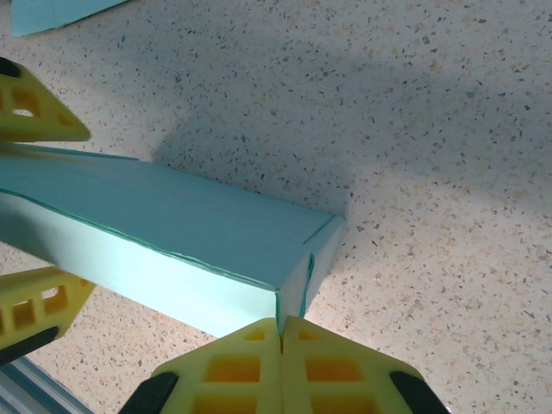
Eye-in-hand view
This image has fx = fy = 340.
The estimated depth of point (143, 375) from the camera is 262 mm.
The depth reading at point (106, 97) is 272 mm.
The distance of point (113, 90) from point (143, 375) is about 227 mm.
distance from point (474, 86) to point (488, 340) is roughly 138 mm
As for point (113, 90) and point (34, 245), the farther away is point (113, 90).
